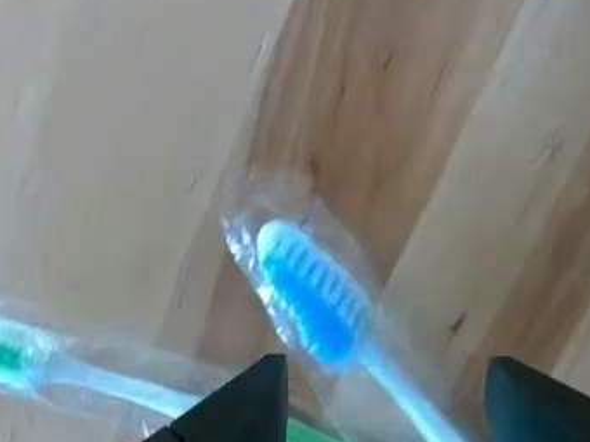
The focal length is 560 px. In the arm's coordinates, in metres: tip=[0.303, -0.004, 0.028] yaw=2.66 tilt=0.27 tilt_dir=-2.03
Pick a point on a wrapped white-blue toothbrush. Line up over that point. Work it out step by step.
Wrapped white-blue toothbrush: at (328, 314)
Where the gripper would land: (379, 370)
Offset right in the image ≈ -0.011 m
Offset up in the image ≈ 0.013 m
Image right, in the arm's axes = (cos(yaw), sin(yaw)) = (cos(2.66), sin(2.66)) = (-0.886, 0.463)
Image up, in the arm's axes = (-sin(yaw), cos(yaw)) = (-0.463, -0.886)
Move = offset right * image right + offset up * image up = -0.011 * (-0.886, 0.463) + 0.013 * (-0.463, -0.886) = (0.004, -0.017) m
Goal = tip + move = (0.303, -0.004) + (0.004, -0.017) = (0.307, -0.021) m
Distance to move = sqrt(0.004^2 + (-0.017)^2) = 0.017 m
Lined up before moving (within 0.02 m)? 0.017 < 0.02, so yes
